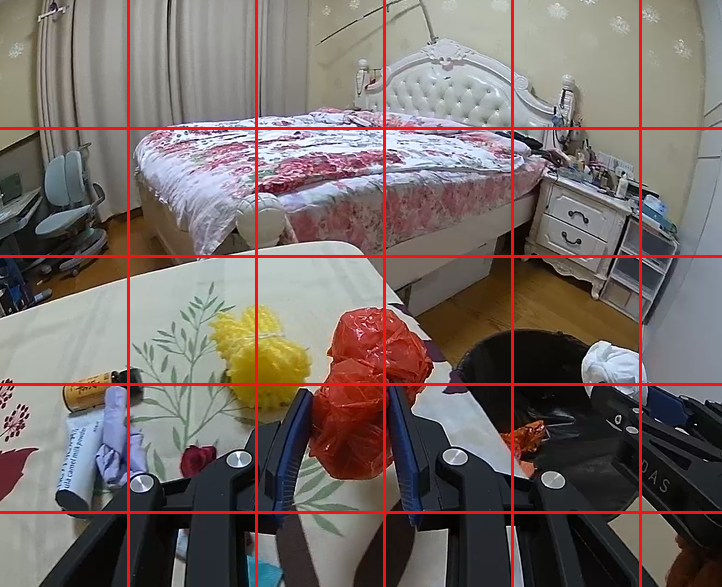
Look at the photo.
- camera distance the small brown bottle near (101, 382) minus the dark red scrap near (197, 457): 0.029 m
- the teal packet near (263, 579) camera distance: 0.111 m
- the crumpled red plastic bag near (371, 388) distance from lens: 0.108 m
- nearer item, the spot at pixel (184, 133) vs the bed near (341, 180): The bed near (341, 180)
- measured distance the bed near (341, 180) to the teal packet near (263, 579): 0.757 m
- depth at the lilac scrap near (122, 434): 0.154 m
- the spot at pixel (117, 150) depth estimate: 1.906 m
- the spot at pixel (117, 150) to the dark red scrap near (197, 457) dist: 2.833 m
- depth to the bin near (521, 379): 0.416 m
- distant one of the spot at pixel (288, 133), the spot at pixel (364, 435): The spot at pixel (288, 133)
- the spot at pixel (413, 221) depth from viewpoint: 0.936 m
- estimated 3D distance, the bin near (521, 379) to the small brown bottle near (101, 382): 0.485 m
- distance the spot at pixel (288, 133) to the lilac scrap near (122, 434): 1.368 m
